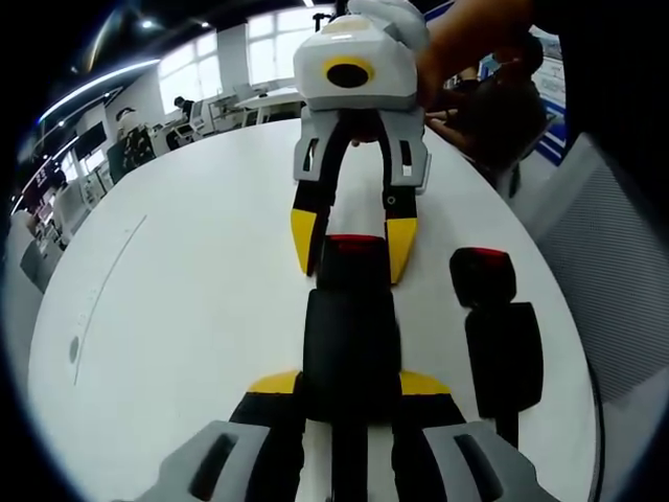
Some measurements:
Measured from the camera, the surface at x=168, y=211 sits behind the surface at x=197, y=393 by 5.5 in.
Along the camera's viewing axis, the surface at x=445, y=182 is 10.7 in out.
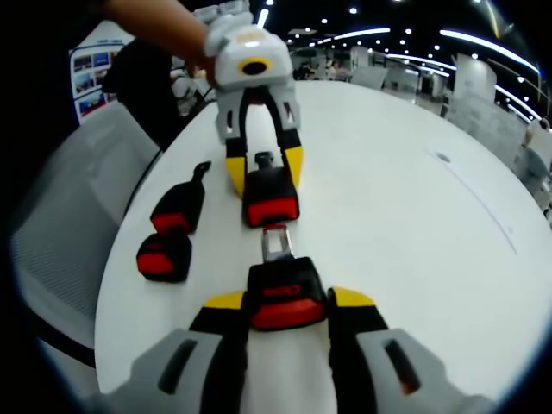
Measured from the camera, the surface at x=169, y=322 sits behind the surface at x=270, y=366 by 0.8 in.
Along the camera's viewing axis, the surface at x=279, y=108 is 7.0 in out.
